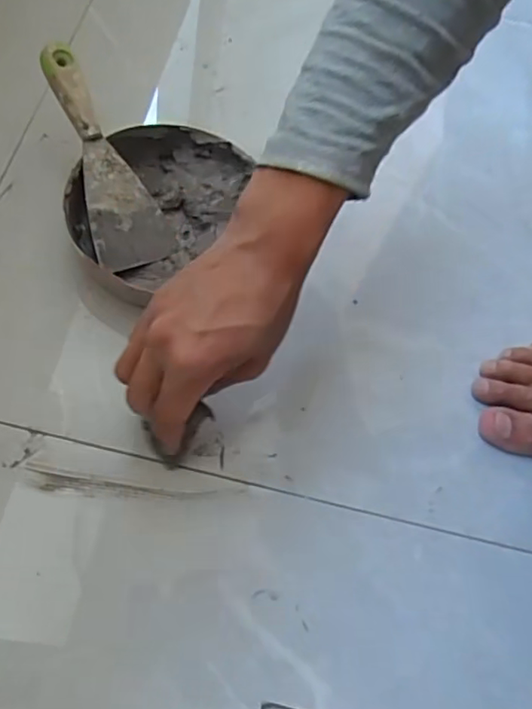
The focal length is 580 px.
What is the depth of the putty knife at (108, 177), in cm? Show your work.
Edges: (64, 45), (131, 270)
True span parallel to the image plane ≈ 19.5 cm
Apparent span = √((131 - 64)² + (270 - 45)²) = 235 px
Distance from the camera = focal length × true span / apparent span = 580 × 19.5 / 235 = 48.1 cm
